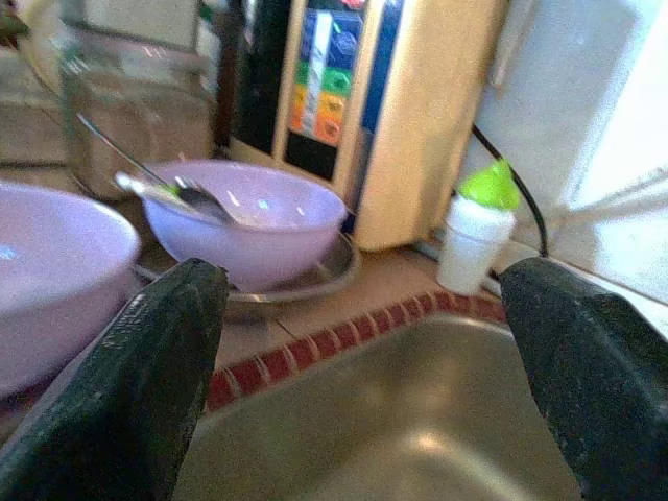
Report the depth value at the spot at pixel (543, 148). 38.7 cm
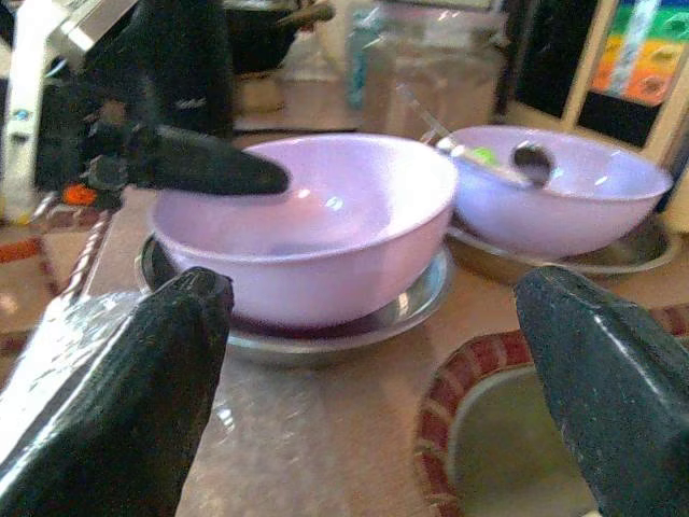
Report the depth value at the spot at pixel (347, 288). 15.7 cm
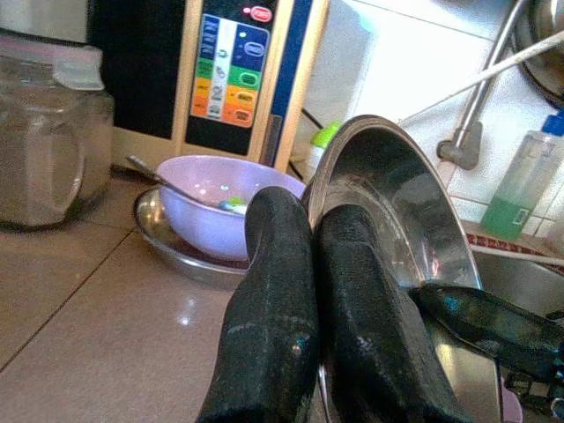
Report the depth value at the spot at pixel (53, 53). 24.7 cm
